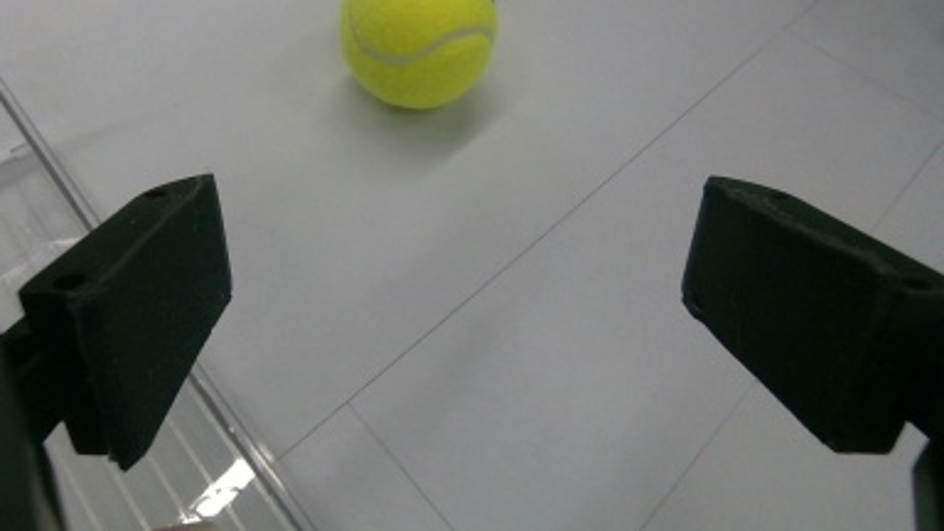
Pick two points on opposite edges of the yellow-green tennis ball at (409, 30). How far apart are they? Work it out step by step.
True size ~ 6.1 cm
Opposite edges: (342, 30), (495, 30)
Size in pixels = 495 - 342 = 153 px
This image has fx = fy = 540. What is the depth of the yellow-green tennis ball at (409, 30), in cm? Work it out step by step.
Depth = focal length * true size / size in pixels = 540 * 6.1 / 153 = 21.5 cm
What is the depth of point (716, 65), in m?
0.28
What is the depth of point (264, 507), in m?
0.16
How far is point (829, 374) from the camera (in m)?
0.07
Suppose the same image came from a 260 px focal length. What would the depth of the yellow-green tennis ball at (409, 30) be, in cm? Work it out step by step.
Depth = focal length * true size / size in pixels = 260 * 6.1 / 153 = 10.4 cm
